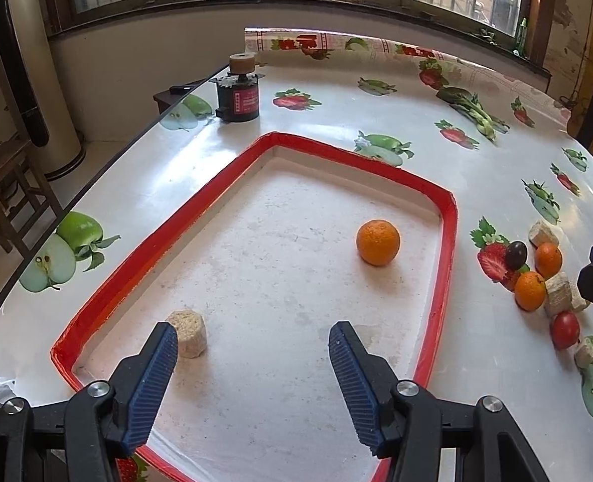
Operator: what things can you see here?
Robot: a red-rimmed white tray, an orange fruit, pale chunks, some small fruits, a dark bottle, green onions or similar greens, a fruit-print tablecloth and a black gripper.
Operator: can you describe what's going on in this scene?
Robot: a black two-fingered gripper is held over a white tray with a red rim, which has an orange fruit and a pale, chunky piece in it. the tray sits on a table covered with a shiny fruit-print cloth, with more small fruits and pale chunks off to the right. there's also a small dark bottle near the back and windows behind the table.
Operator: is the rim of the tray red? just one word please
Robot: yes
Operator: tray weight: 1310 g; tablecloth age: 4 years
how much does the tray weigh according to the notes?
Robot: the tray weighs 1310 g.
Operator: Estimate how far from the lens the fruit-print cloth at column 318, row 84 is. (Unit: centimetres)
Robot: 51.7 cm
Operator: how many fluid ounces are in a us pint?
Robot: there are 16 us fluid ounces in a us pint.
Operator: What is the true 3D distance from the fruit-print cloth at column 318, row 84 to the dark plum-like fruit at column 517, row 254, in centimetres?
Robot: 43.7 cm
